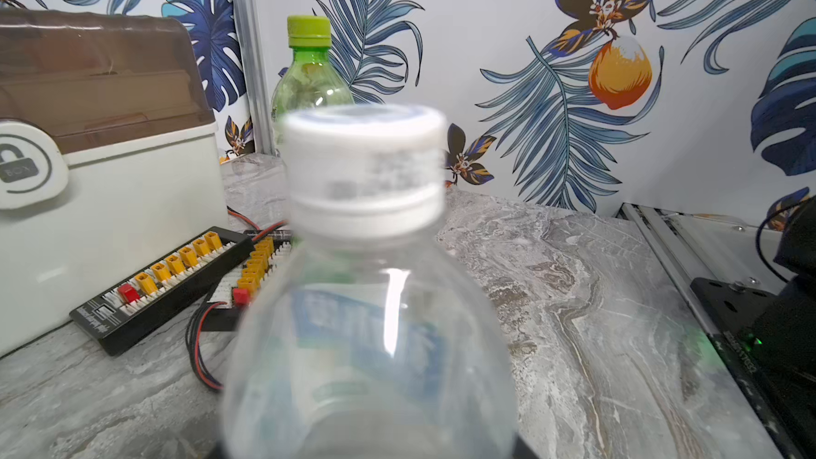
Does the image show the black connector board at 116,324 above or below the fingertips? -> Above
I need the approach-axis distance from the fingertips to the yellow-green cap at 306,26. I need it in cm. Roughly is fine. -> Approx. 18 cm
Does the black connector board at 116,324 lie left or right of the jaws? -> Left
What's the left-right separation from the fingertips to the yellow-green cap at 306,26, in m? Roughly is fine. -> Left 0.04 m
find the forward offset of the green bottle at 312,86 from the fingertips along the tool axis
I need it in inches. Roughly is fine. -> Approx. 7 in
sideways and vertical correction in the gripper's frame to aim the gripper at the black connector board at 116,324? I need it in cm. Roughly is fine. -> Left 20 cm / down 7 cm
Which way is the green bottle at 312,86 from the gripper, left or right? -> Left
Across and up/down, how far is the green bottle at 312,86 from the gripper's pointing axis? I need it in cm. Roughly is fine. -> Left 4 cm / up 8 cm
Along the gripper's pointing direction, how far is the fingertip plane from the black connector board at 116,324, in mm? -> Approx. 125 mm
